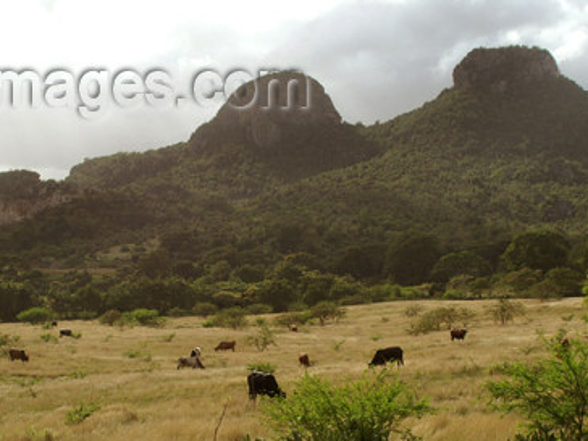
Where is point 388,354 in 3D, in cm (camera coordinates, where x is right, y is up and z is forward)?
(418, -604, 2666)

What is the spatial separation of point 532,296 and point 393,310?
15.4 meters

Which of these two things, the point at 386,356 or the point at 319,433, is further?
the point at 386,356

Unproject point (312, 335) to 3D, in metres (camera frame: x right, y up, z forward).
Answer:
(1.40, -9.14, 46.84)

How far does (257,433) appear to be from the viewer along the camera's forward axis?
1382cm

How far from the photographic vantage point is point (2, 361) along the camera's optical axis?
34055mm

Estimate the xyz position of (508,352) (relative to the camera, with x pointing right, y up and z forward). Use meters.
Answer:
(9.29, -5.85, 26.42)

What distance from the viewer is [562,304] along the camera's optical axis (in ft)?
177

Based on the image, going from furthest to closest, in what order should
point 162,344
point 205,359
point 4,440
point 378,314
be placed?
1. point 378,314
2. point 162,344
3. point 205,359
4. point 4,440

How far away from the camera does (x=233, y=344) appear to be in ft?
125

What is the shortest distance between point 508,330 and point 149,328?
3276 centimetres

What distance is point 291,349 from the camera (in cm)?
3829

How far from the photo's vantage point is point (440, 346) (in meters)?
32.7

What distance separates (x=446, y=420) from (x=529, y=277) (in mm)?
59780

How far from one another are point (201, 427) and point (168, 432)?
2.70 ft

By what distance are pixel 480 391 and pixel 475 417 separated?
4.03m

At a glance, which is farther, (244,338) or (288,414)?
(244,338)

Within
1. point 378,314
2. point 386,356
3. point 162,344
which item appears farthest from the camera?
point 378,314

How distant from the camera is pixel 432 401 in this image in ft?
55.5

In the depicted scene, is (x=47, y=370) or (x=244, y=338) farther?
(x=244, y=338)

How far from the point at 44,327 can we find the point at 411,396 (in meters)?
52.6

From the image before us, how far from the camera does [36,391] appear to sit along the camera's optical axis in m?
23.3

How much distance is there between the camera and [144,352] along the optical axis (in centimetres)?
3756
